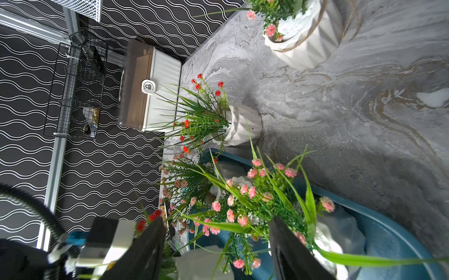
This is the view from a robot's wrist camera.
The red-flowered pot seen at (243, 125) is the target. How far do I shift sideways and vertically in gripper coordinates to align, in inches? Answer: 1.8 in right, then 1.0 in down
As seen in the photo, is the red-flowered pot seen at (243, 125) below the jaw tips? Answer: no
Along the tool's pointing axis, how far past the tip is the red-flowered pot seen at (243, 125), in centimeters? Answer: 21.4 cm
